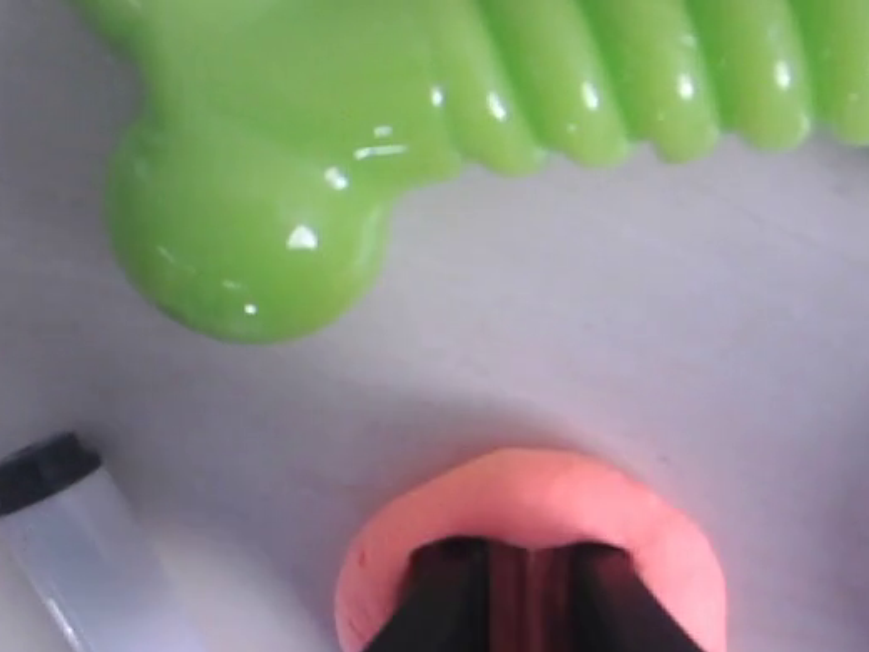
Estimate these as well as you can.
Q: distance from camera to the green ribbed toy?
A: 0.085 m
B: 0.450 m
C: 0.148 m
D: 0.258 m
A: A
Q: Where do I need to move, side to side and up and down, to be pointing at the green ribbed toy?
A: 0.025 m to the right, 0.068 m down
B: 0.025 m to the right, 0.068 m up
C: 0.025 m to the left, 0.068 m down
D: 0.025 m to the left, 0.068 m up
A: D
